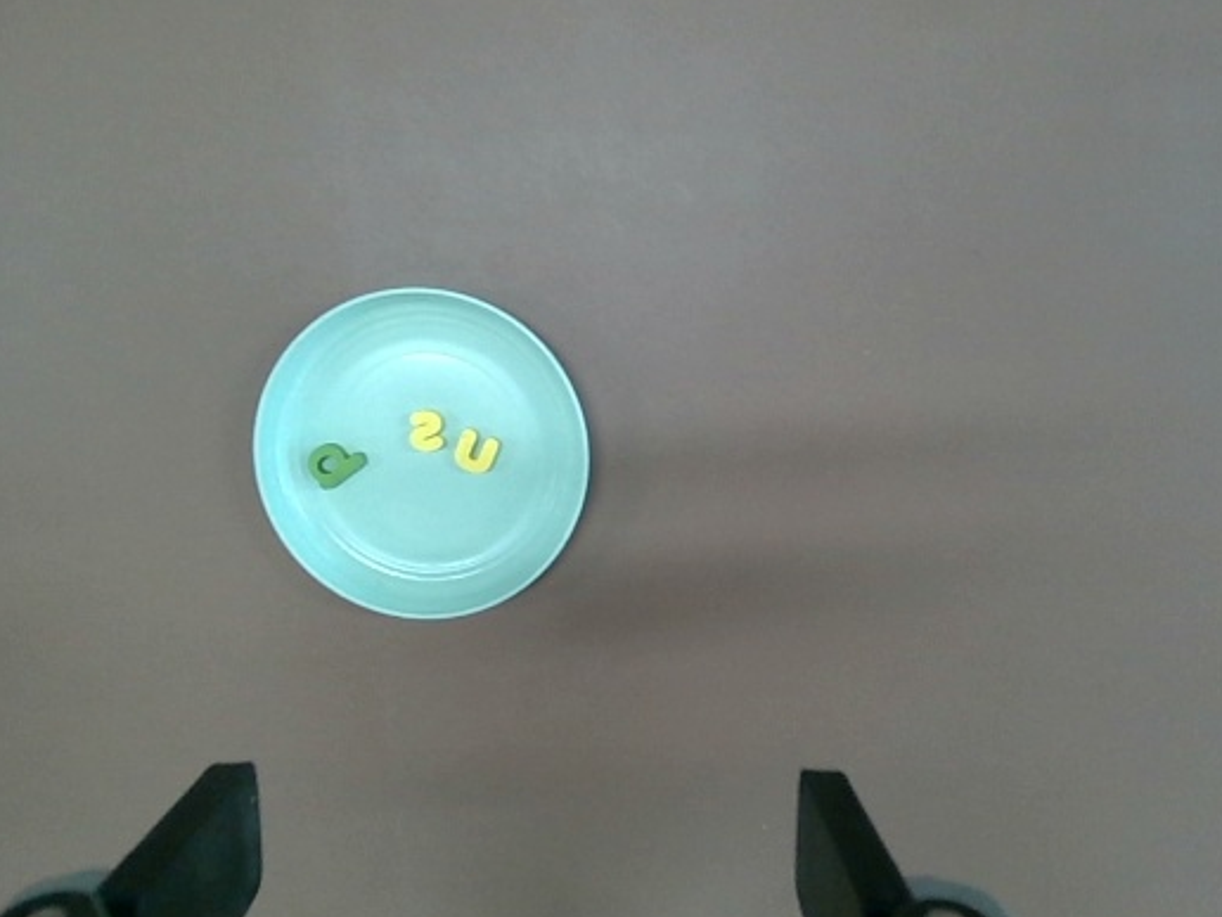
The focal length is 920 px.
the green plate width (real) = 20 centimetres
